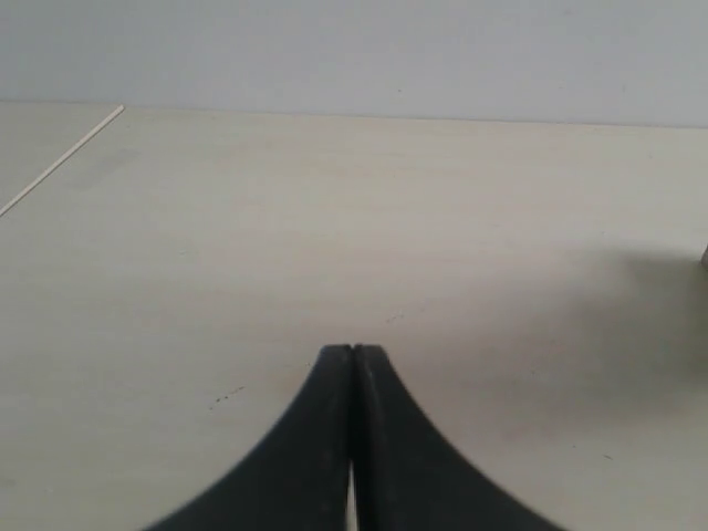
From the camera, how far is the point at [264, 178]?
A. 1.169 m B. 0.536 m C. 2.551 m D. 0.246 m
B
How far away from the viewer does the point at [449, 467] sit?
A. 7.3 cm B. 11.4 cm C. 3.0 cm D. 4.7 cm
A
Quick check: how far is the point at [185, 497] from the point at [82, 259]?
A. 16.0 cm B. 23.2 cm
B
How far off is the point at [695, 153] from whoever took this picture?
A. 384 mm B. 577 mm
B
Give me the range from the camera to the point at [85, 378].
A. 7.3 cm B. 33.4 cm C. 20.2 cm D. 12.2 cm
B
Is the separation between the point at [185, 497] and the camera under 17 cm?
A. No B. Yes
A
